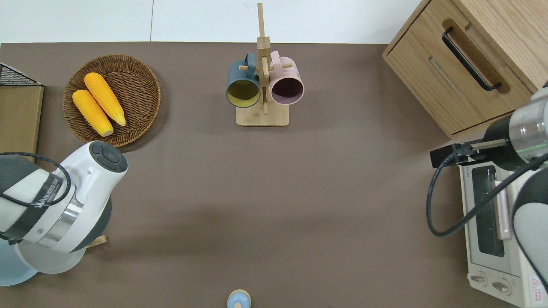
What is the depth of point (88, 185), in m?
0.455
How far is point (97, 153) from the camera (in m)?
0.474
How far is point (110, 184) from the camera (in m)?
0.482
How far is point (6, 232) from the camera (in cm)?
40.2
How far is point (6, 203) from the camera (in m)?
0.381
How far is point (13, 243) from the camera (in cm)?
61.5
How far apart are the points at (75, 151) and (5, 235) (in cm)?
25.8
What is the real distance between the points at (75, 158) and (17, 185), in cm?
9.2
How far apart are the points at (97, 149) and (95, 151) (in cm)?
0.7
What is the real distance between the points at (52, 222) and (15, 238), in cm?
28.6
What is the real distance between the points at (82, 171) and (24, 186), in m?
0.079
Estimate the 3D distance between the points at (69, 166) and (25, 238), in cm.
11.8
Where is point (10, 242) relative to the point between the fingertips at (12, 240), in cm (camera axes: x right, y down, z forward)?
0.7, 0.0, -1.4
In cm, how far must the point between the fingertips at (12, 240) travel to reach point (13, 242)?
2.1
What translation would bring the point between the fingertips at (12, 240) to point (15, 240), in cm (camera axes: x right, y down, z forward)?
2.3, -0.5, -1.9
